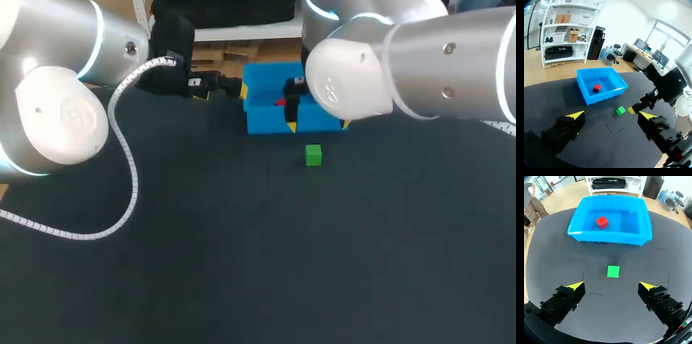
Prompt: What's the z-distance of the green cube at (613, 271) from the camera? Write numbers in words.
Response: nineteen centimetres

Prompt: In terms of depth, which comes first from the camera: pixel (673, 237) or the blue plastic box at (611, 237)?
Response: the blue plastic box at (611, 237)

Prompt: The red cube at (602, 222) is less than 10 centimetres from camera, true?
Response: no

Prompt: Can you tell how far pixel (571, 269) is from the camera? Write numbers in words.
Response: twenty-three centimetres

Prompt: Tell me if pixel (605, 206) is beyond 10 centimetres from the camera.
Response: yes

